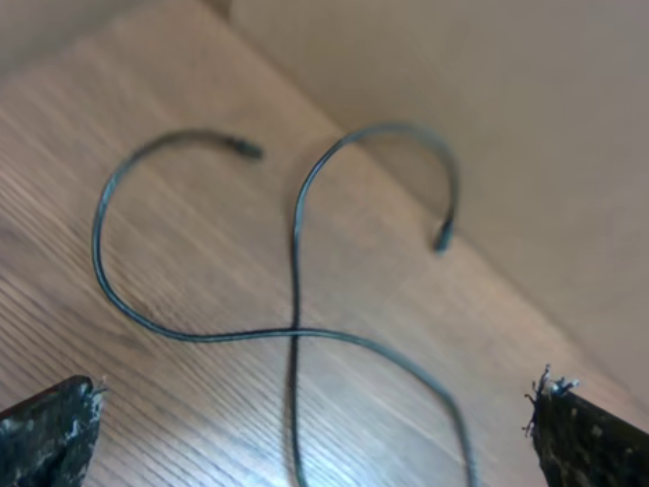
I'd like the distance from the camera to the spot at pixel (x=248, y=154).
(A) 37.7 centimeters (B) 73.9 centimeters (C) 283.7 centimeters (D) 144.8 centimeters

(A) 37.7 centimeters

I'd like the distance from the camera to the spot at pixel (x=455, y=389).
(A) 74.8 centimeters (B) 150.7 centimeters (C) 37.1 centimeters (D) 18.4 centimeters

(C) 37.1 centimeters

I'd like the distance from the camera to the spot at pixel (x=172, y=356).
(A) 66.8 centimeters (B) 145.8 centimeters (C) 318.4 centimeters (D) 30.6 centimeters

(D) 30.6 centimeters

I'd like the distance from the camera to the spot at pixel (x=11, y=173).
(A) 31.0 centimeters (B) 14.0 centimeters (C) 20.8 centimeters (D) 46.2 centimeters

(A) 31.0 centimeters

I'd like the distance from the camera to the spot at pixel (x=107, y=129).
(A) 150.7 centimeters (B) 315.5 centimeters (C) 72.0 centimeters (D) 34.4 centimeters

(D) 34.4 centimeters

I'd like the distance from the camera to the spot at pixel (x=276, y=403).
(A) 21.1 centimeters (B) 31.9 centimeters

(B) 31.9 centimeters

